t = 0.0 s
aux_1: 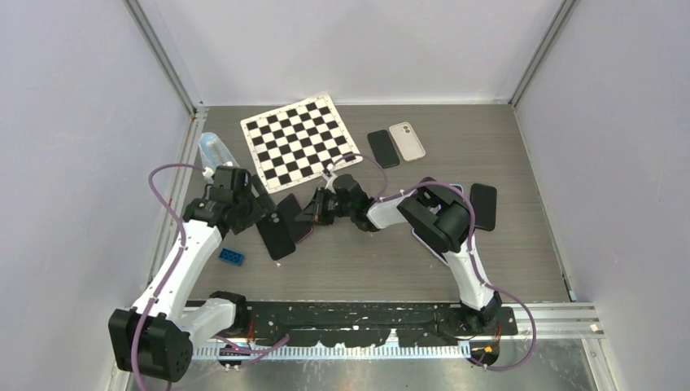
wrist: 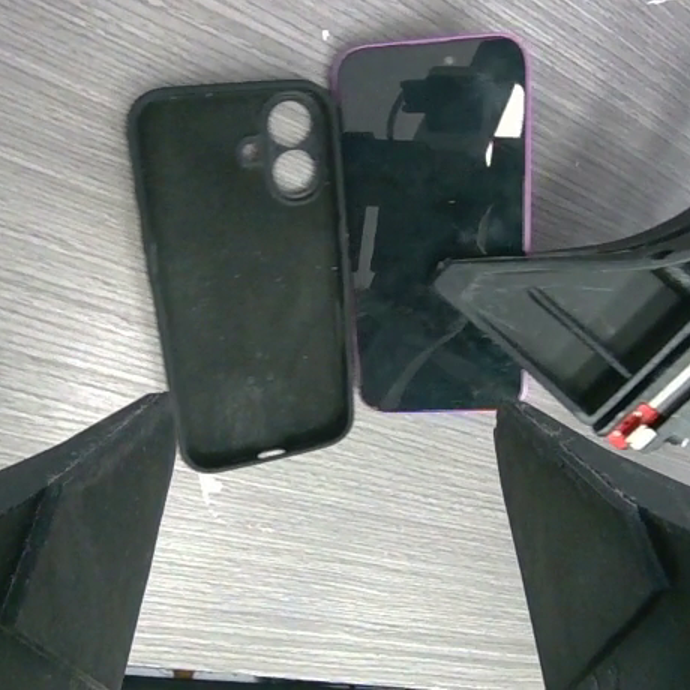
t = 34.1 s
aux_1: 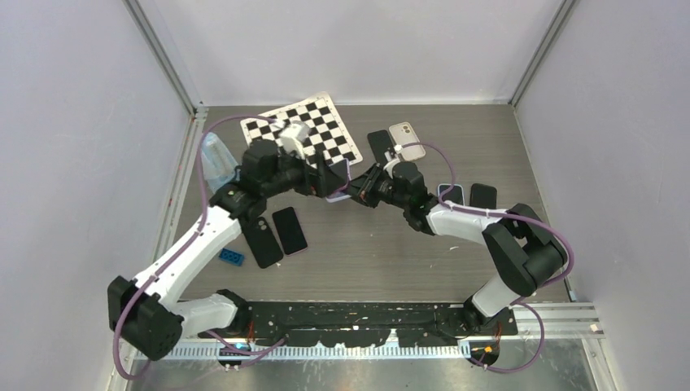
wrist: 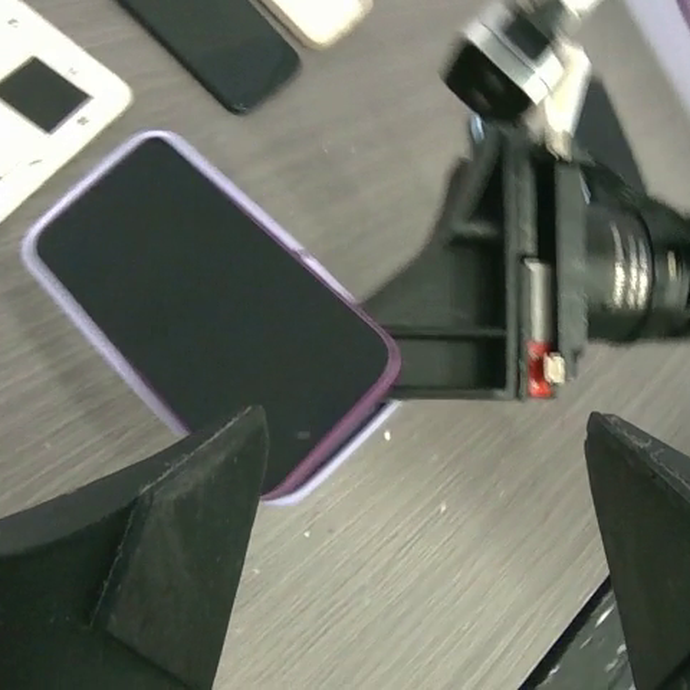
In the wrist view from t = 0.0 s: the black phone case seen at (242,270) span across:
78 mm
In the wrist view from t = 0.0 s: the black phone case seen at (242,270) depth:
251 mm
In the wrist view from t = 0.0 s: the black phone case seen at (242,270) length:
154 mm
